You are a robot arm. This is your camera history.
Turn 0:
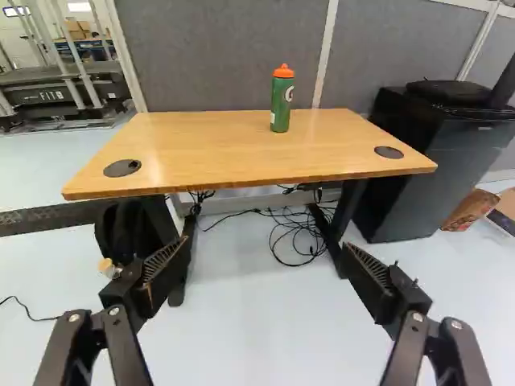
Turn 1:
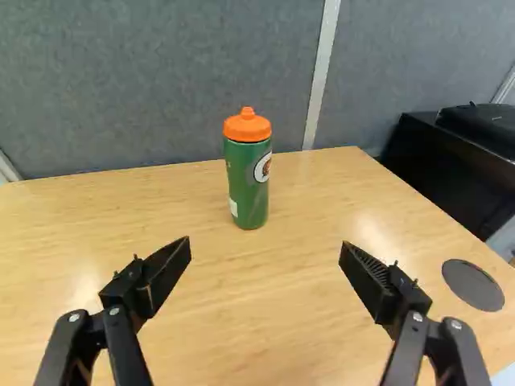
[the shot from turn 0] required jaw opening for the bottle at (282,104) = 0.069 metres
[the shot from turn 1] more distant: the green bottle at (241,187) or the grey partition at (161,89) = The grey partition
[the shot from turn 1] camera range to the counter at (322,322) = 0.256 metres
